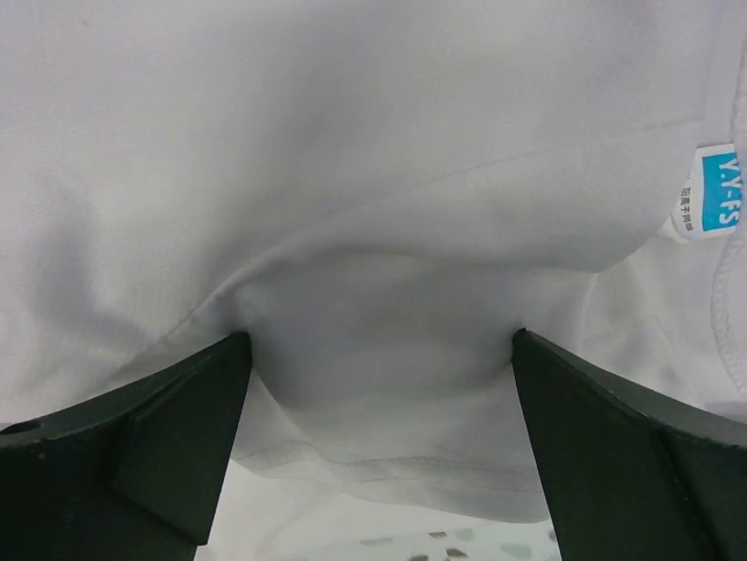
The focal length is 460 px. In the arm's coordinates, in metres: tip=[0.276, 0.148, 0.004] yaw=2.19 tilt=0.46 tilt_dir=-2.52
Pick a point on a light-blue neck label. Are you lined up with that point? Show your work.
Light-blue neck label: at (713, 201)
Going straight down, the gripper lands at: (378, 343)
Error right in the image ≈ 0.095 m
Error up in the image ≈ 0.048 m
Image right, in the arm's axes = (cos(yaw), sin(yaw)) = (cos(2.19), sin(2.19)) = (-0.580, 0.814)
Image up, in the arm's axes = (-sin(yaw), cos(yaw)) = (-0.814, -0.580)
Move = error right · image right + error up · image up = 0.095 · (-0.580, 0.814) + 0.048 · (-0.814, -0.580) = (-0.094, 0.049) m
New position = tip + move = (0.276, 0.148) + (-0.094, 0.049) = (0.182, 0.197) m
Length of the move = √((-0.094)² + 0.049²) = 0.106 m
Lined up (within 0.02 m)? 0.106 ≥ 0.02, so no
